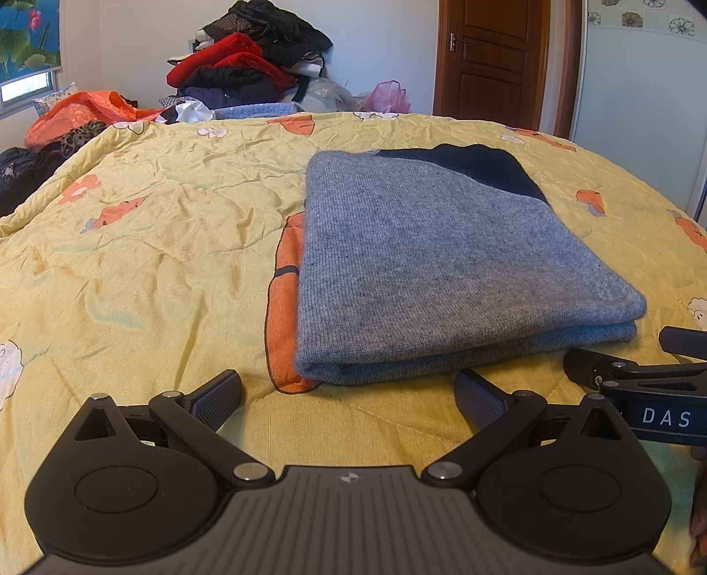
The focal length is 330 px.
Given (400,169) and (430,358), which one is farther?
(400,169)

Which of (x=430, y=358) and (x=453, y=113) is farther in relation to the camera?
(x=453, y=113)

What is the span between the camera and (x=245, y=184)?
1.116 feet

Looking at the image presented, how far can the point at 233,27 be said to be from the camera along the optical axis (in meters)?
1.300

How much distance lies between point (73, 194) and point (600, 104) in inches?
66.33

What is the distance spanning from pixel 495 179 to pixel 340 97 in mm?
1759

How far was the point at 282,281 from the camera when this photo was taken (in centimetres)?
19.8

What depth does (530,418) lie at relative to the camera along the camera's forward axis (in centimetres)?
7.2

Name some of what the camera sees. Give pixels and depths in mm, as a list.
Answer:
- yellow quilted bed [132,274]: 206 mm
- grey knit sweater [442,265]: 184 mm

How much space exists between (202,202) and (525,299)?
0.295 meters

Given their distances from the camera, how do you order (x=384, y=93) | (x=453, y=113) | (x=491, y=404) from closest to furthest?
(x=491, y=404) → (x=384, y=93) → (x=453, y=113)

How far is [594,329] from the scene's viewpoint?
151mm

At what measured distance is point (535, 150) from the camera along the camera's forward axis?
53.0cm

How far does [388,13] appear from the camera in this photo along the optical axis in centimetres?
165.7

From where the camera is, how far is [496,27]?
1.632m

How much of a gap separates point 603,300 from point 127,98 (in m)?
3.071

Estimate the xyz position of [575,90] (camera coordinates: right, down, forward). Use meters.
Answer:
(1.015, -0.909, 0.996)

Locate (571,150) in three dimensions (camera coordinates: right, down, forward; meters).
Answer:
(0.516, -0.332, 0.580)
